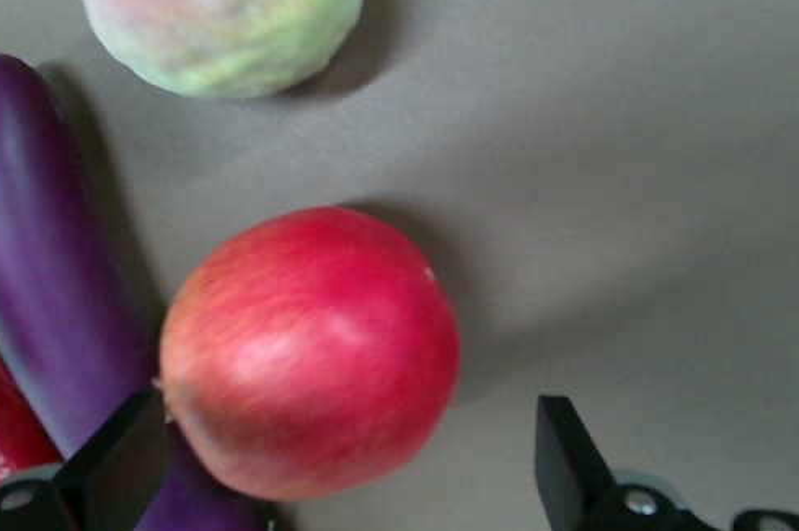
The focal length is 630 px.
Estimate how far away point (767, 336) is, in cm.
19.3
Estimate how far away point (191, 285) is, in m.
0.169
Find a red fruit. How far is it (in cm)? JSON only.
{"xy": [309, 351], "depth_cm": 15.1}
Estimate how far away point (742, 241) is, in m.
0.192
